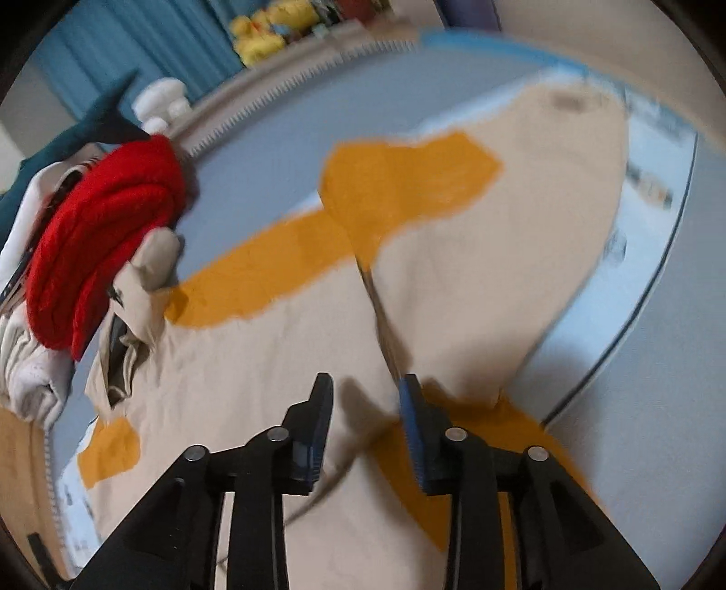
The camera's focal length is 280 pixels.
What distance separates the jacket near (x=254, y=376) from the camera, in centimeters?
Estimated at 20.8 centimeters.
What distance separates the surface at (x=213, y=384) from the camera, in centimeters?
Estimated at 22.2 centimeters.
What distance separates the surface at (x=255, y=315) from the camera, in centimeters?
Estimated at 23.6 centimeters.
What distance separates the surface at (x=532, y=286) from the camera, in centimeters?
Estimated at 15.2 centimeters.
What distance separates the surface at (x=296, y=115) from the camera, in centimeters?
Estimated at 50.2 centimeters.
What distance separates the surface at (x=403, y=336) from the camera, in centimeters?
Estimated at 17.2 centimeters.
